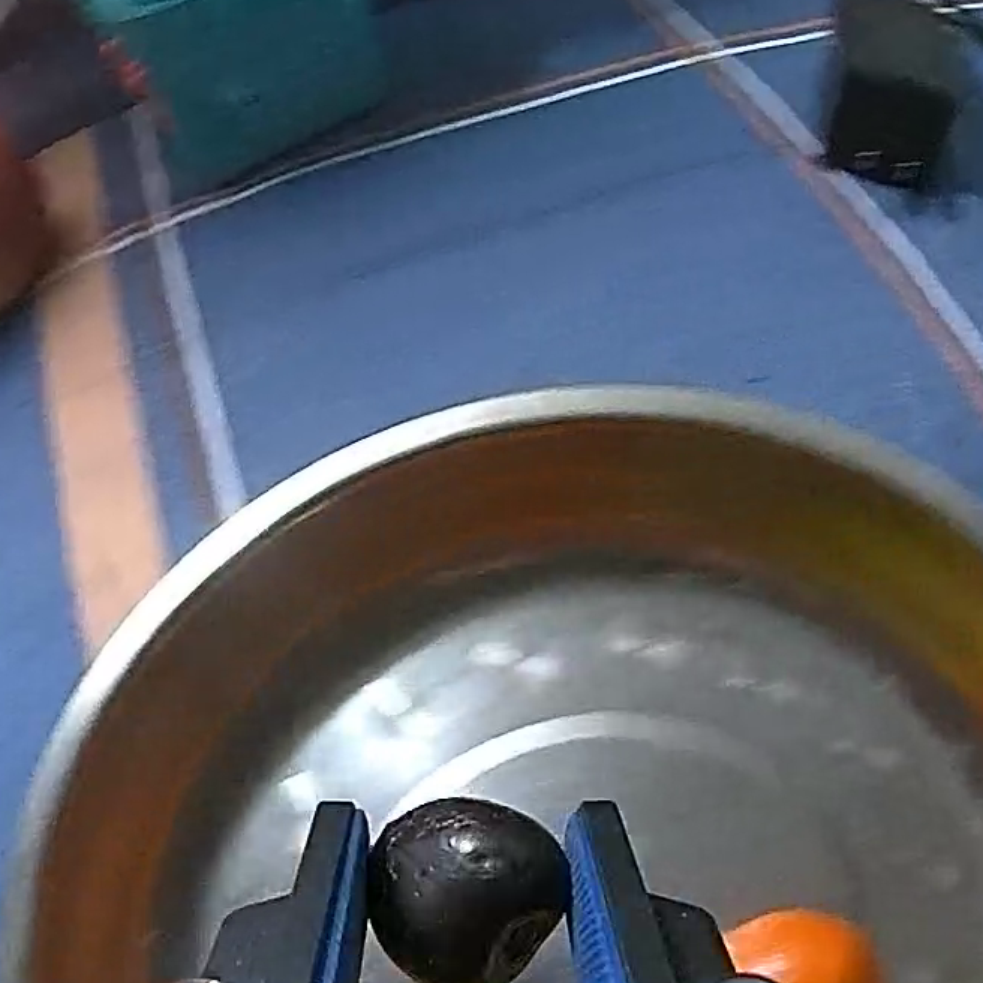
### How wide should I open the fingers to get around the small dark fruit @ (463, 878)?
2.5 centimetres.

